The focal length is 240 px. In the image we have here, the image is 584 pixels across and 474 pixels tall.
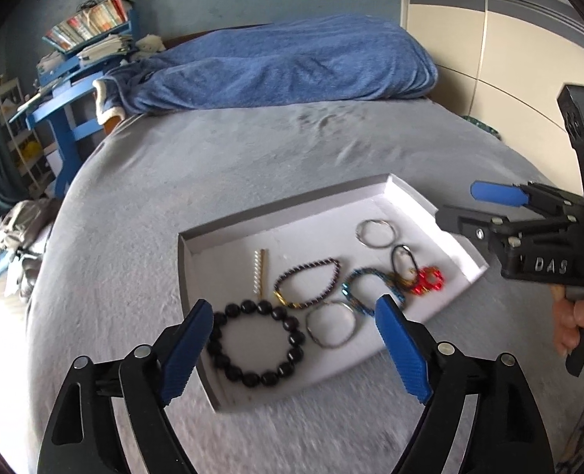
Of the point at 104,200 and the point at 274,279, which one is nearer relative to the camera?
the point at 274,279

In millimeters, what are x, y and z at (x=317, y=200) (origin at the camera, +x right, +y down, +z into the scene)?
(31, -45, 295)

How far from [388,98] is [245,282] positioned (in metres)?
0.938

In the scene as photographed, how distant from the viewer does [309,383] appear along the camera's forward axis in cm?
16.9

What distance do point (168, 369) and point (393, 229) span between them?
28.2 centimetres

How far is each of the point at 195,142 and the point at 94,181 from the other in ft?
0.830

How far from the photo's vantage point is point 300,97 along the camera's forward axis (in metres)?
0.769

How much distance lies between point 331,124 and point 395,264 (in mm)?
429

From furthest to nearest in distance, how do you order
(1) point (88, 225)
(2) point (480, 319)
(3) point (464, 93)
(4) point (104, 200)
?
(3) point (464, 93) → (4) point (104, 200) → (1) point (88, 225) → (2) point (480, 319)

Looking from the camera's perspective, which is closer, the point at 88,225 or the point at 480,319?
the point at 480,319

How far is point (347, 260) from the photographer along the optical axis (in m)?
0.257

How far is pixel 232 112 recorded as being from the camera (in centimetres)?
68.2

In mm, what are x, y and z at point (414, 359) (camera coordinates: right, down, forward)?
(44, 44, 71)

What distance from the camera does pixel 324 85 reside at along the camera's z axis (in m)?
0.754

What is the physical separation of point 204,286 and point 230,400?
0.120 metres

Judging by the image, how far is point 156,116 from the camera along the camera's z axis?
2.252ft

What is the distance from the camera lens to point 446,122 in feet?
2.112

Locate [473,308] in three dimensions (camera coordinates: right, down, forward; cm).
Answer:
(19.8, 7.9, 20.2)

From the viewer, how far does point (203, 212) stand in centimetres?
32.7

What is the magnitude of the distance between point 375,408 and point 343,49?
107.7 cm

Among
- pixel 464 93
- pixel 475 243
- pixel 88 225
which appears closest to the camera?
pixel 475 243

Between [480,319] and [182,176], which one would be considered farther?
[182,176]

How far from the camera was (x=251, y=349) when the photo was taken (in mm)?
190
